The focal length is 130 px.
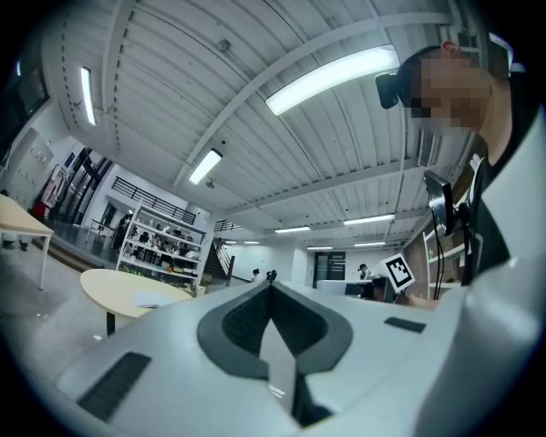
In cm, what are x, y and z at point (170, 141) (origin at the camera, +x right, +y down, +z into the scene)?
(-192.9, -146.2, 181.4)

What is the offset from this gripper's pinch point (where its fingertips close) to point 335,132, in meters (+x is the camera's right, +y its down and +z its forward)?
(0.840, -1.227, 1.346)

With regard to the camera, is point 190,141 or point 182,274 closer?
point 190,141

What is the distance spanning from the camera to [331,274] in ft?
20.28

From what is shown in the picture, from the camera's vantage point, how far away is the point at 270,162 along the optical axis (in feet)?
7.14

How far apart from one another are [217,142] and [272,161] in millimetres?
999

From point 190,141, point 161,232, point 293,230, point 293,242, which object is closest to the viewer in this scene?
point 190,141

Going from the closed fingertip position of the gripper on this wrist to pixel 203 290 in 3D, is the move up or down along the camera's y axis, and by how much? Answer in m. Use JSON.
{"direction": "down", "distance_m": 1.684}

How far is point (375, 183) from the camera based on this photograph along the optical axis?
211.4 centimetres

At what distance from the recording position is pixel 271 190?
298.0 centimetres

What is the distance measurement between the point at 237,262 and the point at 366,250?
705.5cm

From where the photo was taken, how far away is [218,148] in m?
1.99

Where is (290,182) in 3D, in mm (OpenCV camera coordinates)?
(358, -763, 2591)

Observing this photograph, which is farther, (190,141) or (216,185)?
(216,185)

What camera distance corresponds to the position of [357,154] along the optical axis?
1.67m

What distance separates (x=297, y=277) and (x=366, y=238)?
3500mm

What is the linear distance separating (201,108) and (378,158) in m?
2.73

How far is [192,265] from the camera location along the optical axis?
11.192 ft

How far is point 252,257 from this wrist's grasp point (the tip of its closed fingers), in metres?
6.90

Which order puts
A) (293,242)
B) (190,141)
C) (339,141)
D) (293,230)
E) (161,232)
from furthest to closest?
(293,242), (293,230), (161,232), (190,141), (339,141)

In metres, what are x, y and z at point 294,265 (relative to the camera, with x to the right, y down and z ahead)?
(0.975, 2.119, 5.585)

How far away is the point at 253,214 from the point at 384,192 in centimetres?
379.5

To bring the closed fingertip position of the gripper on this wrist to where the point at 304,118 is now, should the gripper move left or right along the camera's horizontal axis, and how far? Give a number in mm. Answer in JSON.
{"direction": "right", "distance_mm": 385}

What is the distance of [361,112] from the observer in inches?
43.32

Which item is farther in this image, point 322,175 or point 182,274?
point 182,274

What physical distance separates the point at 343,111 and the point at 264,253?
20.309ft

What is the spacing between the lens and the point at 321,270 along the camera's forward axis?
257.15 inches
